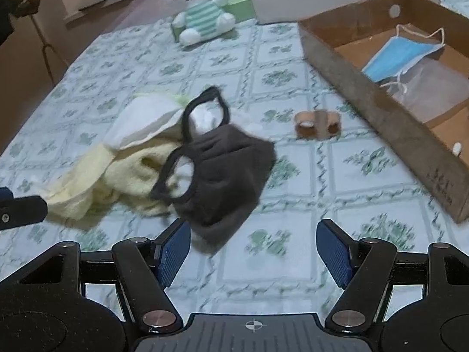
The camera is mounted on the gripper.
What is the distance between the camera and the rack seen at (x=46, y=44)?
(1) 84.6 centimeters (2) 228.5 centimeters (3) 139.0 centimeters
(3) 139.0 centimeters
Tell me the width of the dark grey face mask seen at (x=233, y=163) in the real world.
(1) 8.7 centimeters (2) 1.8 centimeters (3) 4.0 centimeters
(1) 8.7 centimeters
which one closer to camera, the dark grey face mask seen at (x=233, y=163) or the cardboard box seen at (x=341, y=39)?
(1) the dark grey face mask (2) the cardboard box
(1) the dark grey face mask
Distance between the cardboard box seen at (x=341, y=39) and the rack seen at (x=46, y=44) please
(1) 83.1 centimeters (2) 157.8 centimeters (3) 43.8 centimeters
(2) 157.8 centimeters
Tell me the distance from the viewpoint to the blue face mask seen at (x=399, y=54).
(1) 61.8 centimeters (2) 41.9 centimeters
(2) 41.9 centimeters
